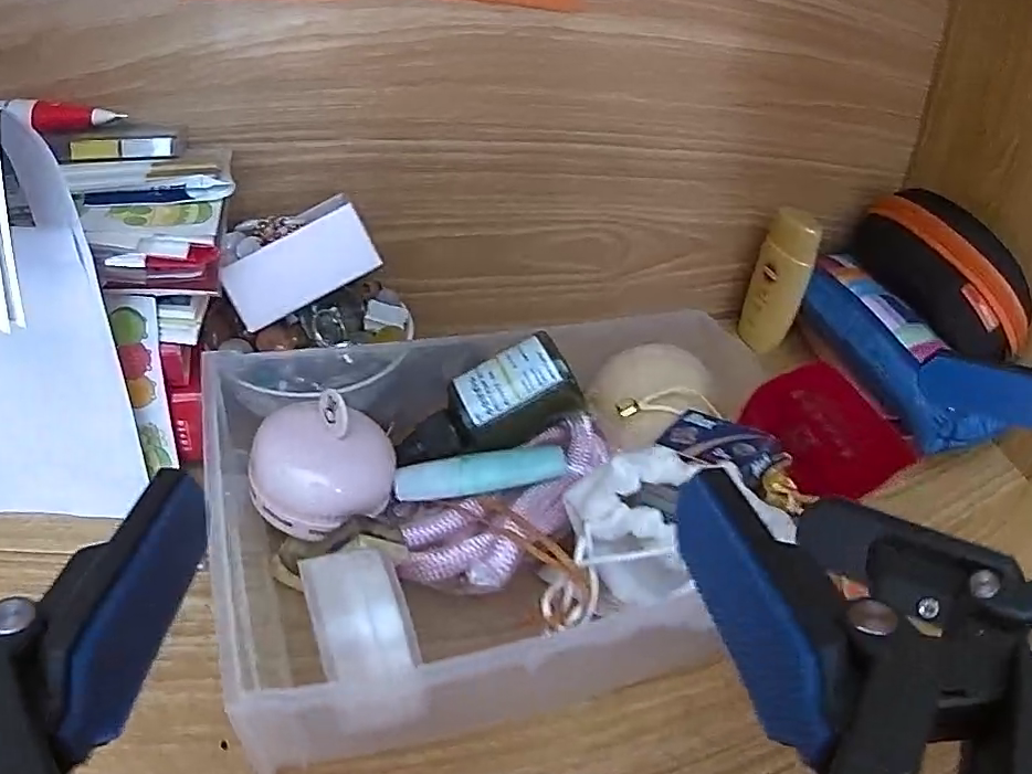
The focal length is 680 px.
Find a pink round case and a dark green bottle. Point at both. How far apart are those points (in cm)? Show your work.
Pink round case: pixel (322, 472), depth ≈ 25.8 cm
Dark green bottle: pixel (509, 389), depth ≈ 28.6 cm
Gap in the image plane ≈ 8.1 cm
Depth gap = 28.6 − 25.8 = 2.8 cm
Total distance = √(gap in the image plane² + depth gap²) = √(8.1² + 2.8²) = 8.6 cm
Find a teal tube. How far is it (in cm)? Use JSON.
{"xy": [482, 472], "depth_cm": 27.4}
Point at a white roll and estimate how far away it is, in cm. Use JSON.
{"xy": [360, 615], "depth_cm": 19.2}
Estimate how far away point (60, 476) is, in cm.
27.0
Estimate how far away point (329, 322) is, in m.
0.330
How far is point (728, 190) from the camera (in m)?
0.431
